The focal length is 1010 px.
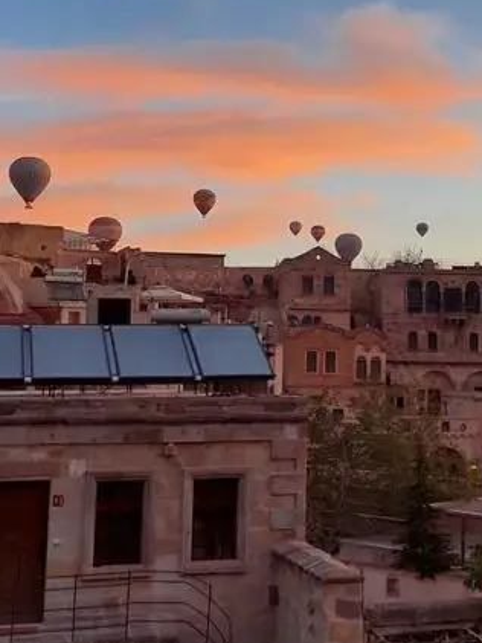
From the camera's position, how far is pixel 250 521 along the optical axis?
1855cm

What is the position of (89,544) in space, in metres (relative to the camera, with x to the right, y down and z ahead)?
(-2.54, 3.73, 18.02)

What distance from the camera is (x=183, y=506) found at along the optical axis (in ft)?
59.9

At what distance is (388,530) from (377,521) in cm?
53

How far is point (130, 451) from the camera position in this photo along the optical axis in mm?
18157

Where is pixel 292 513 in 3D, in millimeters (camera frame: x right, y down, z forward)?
(951, 3423, 18752)

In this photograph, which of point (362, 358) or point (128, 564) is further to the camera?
point (362, 358)

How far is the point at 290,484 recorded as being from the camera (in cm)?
1876

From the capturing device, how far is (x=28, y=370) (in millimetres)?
18928

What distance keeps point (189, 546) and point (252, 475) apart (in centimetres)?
160

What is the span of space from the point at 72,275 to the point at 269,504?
46.6 m

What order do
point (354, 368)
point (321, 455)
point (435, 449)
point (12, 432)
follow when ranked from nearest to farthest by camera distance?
point (12, 432) < point (321, 455) < point (435, 449) < point (354, 368)

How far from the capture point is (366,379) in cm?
6988

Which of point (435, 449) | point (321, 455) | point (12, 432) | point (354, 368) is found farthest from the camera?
point (354, 368)

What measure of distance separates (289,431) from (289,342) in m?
49.2

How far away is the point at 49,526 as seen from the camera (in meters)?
17.9

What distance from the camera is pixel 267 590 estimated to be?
60.8 feet

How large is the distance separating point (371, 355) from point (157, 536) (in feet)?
175

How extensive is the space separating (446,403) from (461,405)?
5.87 ft

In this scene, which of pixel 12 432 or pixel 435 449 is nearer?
pixel 12 432

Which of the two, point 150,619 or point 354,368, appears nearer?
point 150,619

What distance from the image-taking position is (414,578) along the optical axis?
88.8 feet

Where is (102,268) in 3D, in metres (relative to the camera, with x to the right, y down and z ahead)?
(-9.21, -3.68, 68.98)
